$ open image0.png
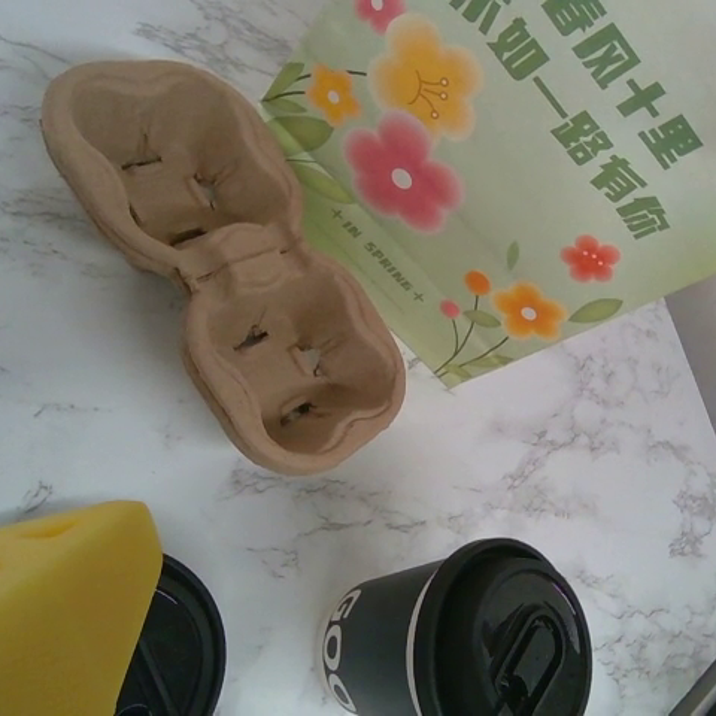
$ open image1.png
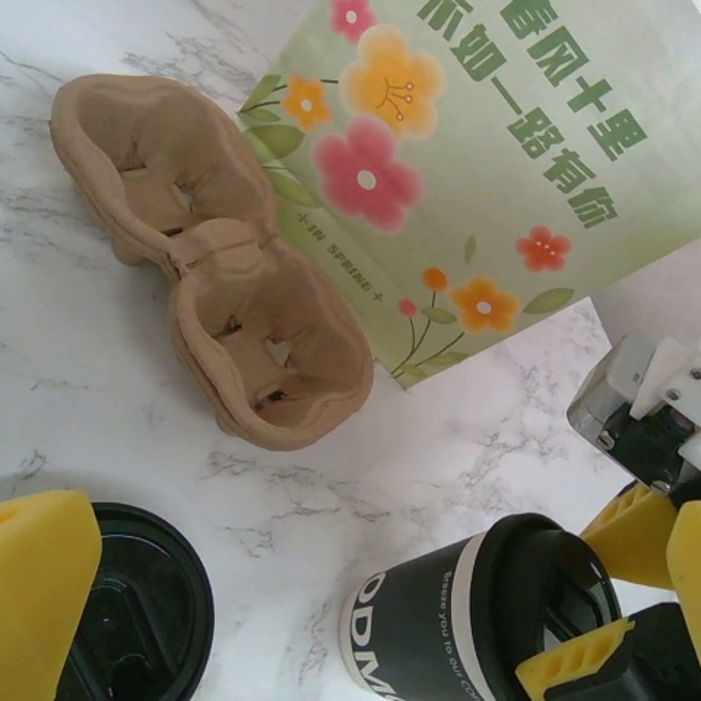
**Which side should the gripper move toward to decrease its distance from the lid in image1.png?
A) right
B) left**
B) left

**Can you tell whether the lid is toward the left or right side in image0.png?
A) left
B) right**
B) right

